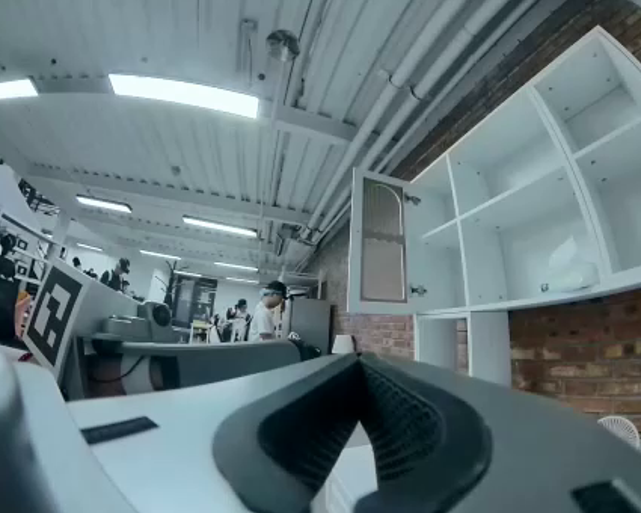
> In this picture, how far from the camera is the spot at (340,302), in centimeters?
roughly 275.7 cm
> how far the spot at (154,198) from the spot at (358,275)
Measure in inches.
roughly 144.7 in
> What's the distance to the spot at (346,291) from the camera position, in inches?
roughly 103.2 in
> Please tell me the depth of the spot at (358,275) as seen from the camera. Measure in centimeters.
roughly 88.1 cm
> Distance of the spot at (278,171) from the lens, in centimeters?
roughly 274.6 cm
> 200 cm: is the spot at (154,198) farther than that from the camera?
yes
